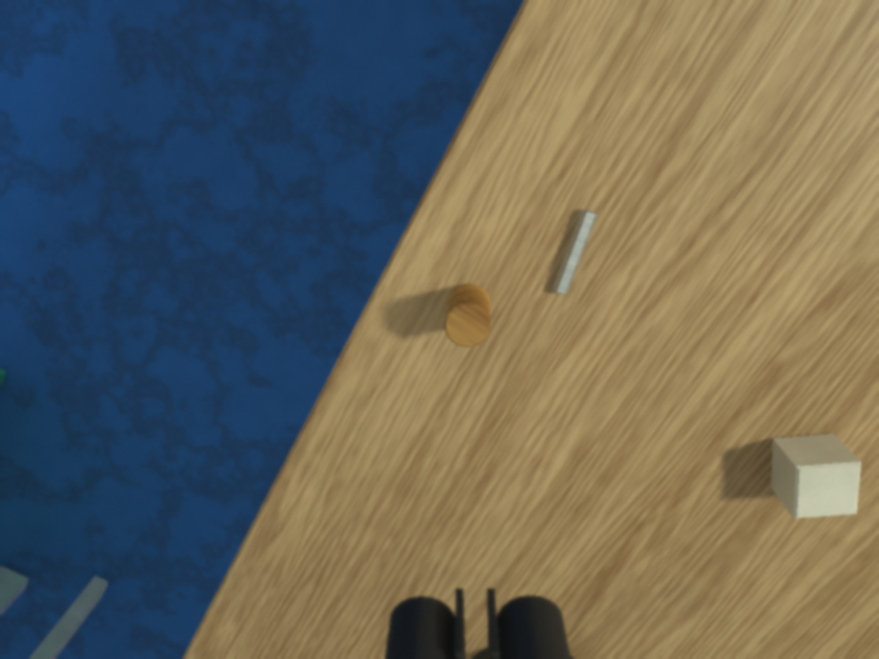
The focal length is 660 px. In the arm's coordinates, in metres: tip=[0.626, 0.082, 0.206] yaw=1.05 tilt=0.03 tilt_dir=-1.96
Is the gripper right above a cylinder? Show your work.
Cylinder: at (467, 316)
Going straight down, the gripper lands at: (482, 267)
Error right in the image ≈ -0.006 m
Error up in the image ≈ -0.015 m
Image right, in the arm's axes = (cos(yaw), sin(yaw)) = (cos(1.05), sin(1.05)) = (0.498, 0.867)
Image up, in the arm's axes = (-sin(yaw), cos(yaw)) = (-0.867, 0.498)
Move = error right × image right + error up × image up = -0.006 × (0.498, 0.867) + (-0.015) × (-0.867, 0.498) = (0.010, -0.013) m
New position = tip + move = (0.626, 0.082) + (0.010, -0.013) = (0.636, 0.069) m
Distance to move = √(0.010² + (-0.013)²) = 0.016 m
Lined up (within 0.02 m)? 0.016 < 0.02, so yes
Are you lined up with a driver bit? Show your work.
Driver bit: at (574, 251)
Going straight down, the gripper lands at: (482, 267)
Error right in the image ≈ 0.048 m
Error up in the image ≈ 0.009 m
Image right, in the arm's axes = (cos(yaw), sin(yaw)) = (cos(1.05), sin(1.05)) = (0.498, 0.867)
Image up, in the arm's axes = (-sin(yaw), cos(yaw)) = (-0.867, 0.498)
Move = error right × image right + error up × image up = 0.048 × (0.498, 0.867) + 0.009 × (-0.867, 0.498) = (0.016, 0.046) m
New position = tip + move = (0.626, 0.082) + (0.016, 0.046) = (0.642, 0.128) m
Distance to move = √(0.016² + 0.046²) = 0.049 m
Lined up (within 0.02 m)? 0.049 ≥ 0.02, so no
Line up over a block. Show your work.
Block: at (815, 475)
Going straight down, the gripper lands at: (482, 267)
Error right in the image ≈ 0.171 m
Error up in the image ≈ -0.106 m
Image right, in the arm's axes = (cos(yaw), sin(yaw)) = (cos(1.05), sin(1.05)) = (0.498, 0.867)
Image up, in the arm's axes = (-sin(yaw), cos(yaw)) = (-0.867, 0.498)
Move = error right × image right + error up × image up = 0.171 × (0.498, 0.867) + (-0.106) × (-0.867, 0.498) = (0.177, 0.095) m
New position = tip + move = (0.626, 0.082) + (0.177, 0.095) = (0.803, 0.177) m
Distance to move = √(0.177² + 0.095²) = 0.201 m
Lined up before moving (within 0.02 m)? 0.201 ≥ 0.02, so no
